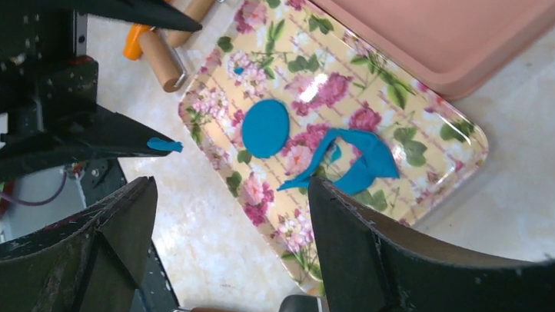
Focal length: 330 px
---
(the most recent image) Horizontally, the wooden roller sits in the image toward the left.
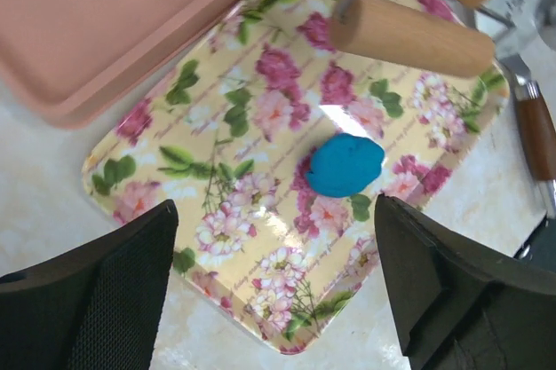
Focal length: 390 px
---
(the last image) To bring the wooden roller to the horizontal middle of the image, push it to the left.
